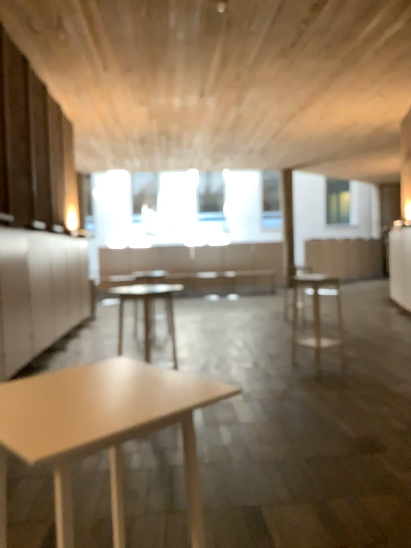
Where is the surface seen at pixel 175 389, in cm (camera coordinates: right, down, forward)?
(-8, 33, 127)

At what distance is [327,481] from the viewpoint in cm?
305

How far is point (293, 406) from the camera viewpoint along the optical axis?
4.43 meters

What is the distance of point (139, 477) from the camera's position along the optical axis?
3.15 m

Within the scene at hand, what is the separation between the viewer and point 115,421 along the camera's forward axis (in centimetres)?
106

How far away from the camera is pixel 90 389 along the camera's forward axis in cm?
128

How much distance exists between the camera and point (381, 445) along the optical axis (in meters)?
3.57

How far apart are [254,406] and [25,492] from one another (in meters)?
2.17

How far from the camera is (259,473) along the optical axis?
3195 mm

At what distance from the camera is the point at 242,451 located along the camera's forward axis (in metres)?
3.53

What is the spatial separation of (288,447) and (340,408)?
39.6 inches

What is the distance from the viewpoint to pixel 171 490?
2996mm

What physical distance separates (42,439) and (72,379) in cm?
41

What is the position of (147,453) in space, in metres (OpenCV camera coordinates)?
(-0.43, 1.41, 3.50)

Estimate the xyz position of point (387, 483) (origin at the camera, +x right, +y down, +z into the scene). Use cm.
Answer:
(119, 140, 300)
